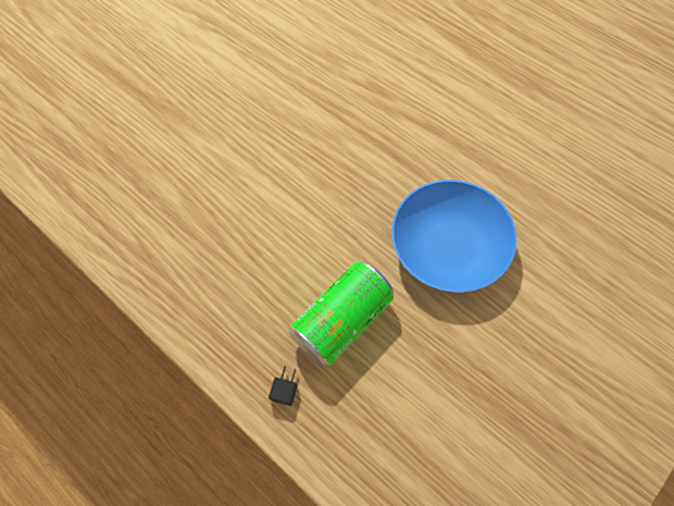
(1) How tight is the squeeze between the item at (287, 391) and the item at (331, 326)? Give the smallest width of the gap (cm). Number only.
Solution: 2
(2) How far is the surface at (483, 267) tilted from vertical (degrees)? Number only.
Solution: 53
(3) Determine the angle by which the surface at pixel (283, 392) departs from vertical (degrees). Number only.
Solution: 89
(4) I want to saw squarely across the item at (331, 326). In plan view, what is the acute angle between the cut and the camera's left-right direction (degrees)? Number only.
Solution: 48
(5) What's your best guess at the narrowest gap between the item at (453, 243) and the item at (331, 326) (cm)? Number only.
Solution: 3
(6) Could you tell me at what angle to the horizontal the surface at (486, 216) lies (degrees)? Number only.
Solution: 44
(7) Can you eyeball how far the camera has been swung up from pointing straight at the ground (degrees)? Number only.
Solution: 24
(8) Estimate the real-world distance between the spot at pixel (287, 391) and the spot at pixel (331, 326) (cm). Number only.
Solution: 9
